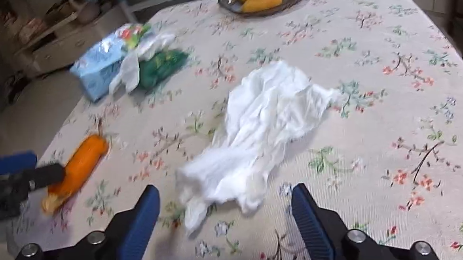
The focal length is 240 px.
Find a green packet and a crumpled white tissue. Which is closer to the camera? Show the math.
Green packet: pixel (162, 63), depth ≈ 25.6 cm
Crumpled white tissue: pixel (265, 136), depth ≈ 16.1 cm
Depths: 16.1 < 25.6
Answer: crumpled white tissue
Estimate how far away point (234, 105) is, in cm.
17.7
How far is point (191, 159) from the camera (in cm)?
18.4
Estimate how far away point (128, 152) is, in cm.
20.8
